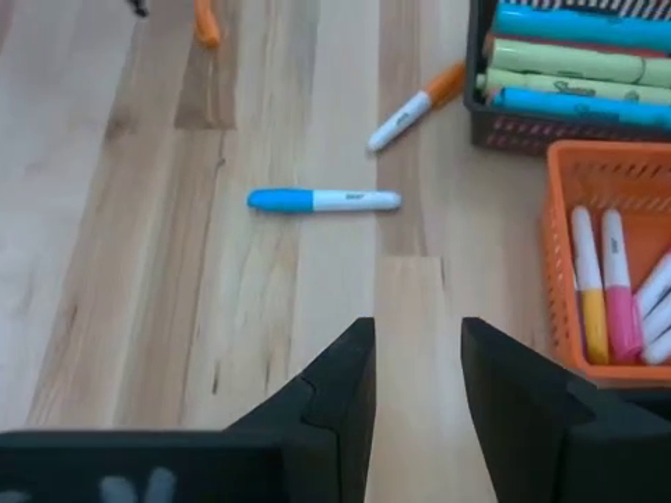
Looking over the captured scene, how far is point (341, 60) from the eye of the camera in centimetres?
31.1

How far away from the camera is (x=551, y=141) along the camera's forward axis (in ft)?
0.821

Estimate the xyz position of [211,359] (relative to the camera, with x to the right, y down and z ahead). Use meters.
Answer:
(-0.064, 0.057, 0.245)

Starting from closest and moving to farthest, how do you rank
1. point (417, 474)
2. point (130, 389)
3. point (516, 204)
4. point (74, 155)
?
point (417, 474) < point (130, 389) < point (516, 204) < point (74, 155)

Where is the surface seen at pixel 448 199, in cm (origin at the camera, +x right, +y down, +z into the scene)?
(6.8, -3.1, 26.8)

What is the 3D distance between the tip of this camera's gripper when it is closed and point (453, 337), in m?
0.141

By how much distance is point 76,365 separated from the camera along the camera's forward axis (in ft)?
0.817

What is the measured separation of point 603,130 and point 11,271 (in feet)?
1.099

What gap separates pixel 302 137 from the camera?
0.291 meters

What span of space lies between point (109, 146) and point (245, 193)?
95 mm

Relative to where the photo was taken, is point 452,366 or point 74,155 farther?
point 74,155

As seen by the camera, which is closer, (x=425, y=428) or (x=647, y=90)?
(x=425, y=428)

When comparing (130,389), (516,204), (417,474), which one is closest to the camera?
(417,474)

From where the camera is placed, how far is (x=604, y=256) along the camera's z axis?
0.786 ft

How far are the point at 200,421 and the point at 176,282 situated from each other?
76mm

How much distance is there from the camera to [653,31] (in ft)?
0.851

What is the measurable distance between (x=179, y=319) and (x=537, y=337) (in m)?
0.193

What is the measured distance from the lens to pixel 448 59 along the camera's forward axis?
30.5 centimetres

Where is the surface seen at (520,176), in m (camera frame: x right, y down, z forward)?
(0.114, -0.046, 0.270)

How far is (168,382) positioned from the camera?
0.795 feet

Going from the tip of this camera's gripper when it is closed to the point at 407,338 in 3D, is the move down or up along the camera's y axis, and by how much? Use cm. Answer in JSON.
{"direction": "down", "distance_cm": 2.8}

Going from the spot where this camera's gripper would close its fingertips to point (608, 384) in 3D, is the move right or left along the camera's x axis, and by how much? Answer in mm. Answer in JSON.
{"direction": "right", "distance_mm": 94}

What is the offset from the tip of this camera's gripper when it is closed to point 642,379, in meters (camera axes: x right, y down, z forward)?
(0.106, 0.034, 0.068)

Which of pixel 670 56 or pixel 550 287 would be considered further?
pixel 670 56

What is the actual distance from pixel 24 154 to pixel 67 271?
89 mm

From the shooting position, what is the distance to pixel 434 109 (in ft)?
0.956

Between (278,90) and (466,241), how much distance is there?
15.8 centimetres
